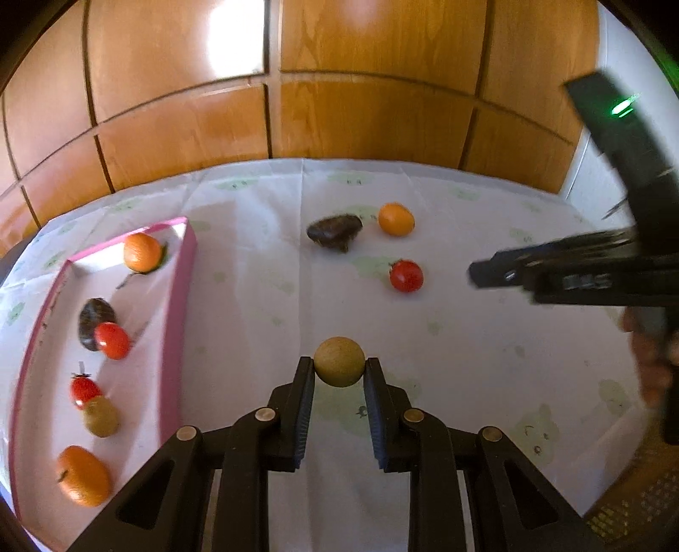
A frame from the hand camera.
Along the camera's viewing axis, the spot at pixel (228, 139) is 372 mm out.
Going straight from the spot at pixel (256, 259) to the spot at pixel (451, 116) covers 449 mm.
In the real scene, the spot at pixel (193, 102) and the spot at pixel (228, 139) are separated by 102 mm, point to point.
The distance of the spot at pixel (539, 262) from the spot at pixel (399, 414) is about 88 mm.
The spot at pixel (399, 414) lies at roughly 76 mm from the camera.
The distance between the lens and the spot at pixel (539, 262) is 89 mm.
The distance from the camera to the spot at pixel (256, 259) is 227 mm.
